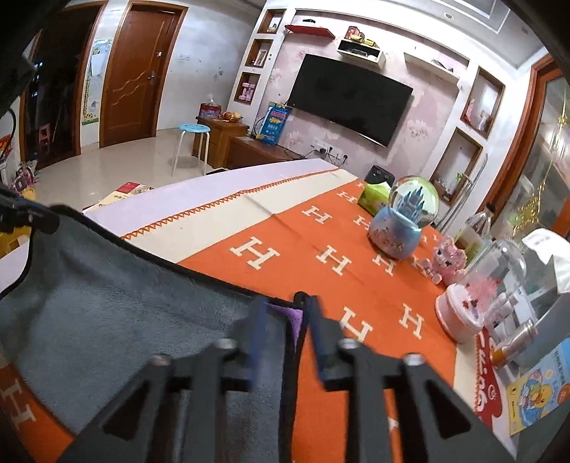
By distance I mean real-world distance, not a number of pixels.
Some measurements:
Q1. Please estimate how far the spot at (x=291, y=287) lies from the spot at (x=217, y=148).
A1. The 3D distance between the spot at (x=291, y=287) and the spot at (x=217, y=148) comes to 2.206 m.

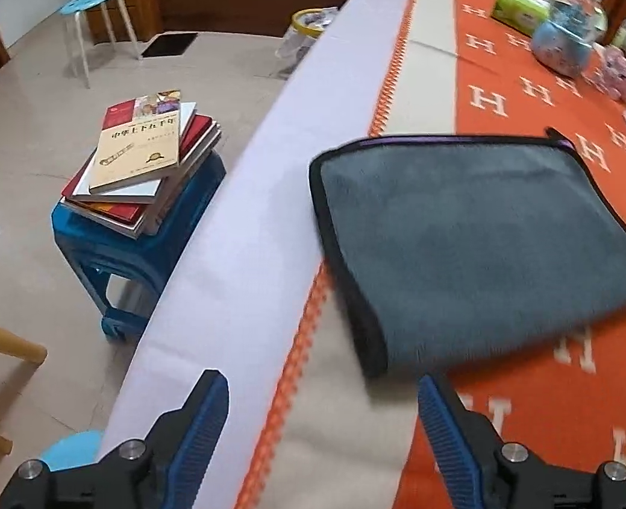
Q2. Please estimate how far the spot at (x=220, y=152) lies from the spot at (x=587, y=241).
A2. The 3D distance between the spot at (x=220, y=152) and the spot at (x=587, y=241) comes to 1.270 m.

